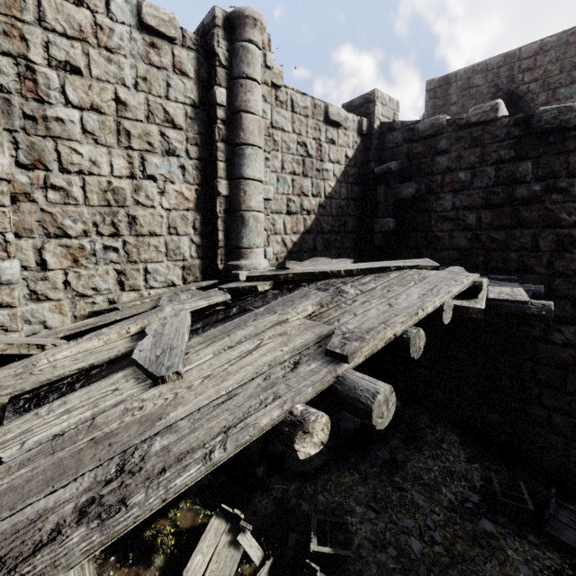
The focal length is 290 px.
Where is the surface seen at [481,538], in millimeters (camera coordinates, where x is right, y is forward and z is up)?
(3427, 5113, -4450)

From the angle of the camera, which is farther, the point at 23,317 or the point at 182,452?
the point at 23,317

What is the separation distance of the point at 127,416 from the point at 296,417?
1.15 metres

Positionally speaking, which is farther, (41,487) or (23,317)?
(23,317)

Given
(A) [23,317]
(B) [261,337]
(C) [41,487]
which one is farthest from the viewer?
(A) [23,317]

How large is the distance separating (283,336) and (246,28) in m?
5.94

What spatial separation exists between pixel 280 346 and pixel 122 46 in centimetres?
548

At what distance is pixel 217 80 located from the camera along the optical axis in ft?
17.6

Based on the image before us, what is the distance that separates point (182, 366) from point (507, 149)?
7780 millimetres

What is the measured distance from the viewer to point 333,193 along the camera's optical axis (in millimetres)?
8062

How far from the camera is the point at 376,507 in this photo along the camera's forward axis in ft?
18.6

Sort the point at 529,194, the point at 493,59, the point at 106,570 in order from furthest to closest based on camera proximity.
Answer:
the point at 493,59 → the point at 529,194 → the point at 106,570

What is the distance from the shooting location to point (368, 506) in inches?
224

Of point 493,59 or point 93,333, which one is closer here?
point 93,333

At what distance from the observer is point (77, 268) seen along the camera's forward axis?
4.54 m

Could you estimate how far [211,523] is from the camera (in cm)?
498

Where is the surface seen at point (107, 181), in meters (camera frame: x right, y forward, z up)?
(-2.92, 4.66, 1.73)

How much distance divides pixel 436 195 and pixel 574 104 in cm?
276

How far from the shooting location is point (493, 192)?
21.4ft

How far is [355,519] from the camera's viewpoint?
545 centimetres

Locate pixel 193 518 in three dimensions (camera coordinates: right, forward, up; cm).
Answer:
(-180, 550, -441)

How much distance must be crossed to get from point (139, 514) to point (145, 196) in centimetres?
493

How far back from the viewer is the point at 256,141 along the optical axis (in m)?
5.64
